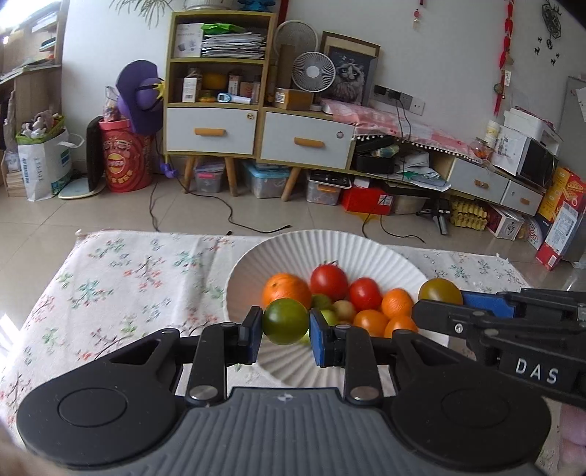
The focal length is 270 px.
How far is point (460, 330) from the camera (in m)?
0.11
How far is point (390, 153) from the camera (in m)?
1.03
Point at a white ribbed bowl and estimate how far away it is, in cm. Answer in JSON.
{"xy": [296, 253], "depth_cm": 29.8}
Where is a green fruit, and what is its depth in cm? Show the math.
Location: (285, 319)
Opposite edges: (285, 298), (285, 345)
Span in the image = 345 - 298 = 47 px
Real span ~ 2.6 cm
Depth = focal length * real span / span in the image = 270 * 2.6 / 47 = 14.9 cm
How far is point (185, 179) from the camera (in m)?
1.12
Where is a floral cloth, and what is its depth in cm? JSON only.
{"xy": [121, 286], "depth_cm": 26.1}
